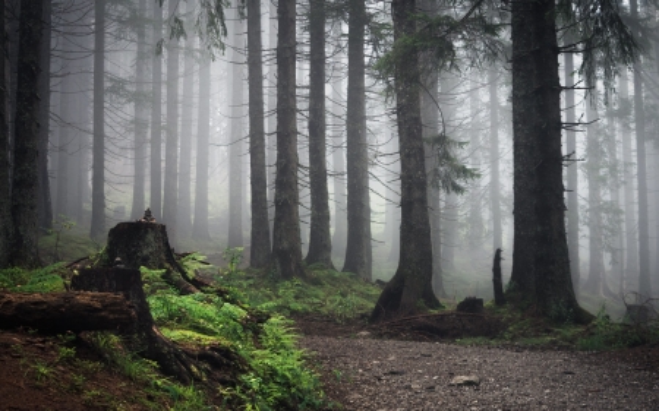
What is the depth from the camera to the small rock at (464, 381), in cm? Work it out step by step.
Opposite edges: (450, 380), (480, 380)
True size parallel to the image plane: about 35.5 cm
Apparent size = 480 - 450 = 30 px
Focal length: about 500 px
Distance = focal length * true size / apparent size = 500 * 35.5 / 30 = 591.7 cm
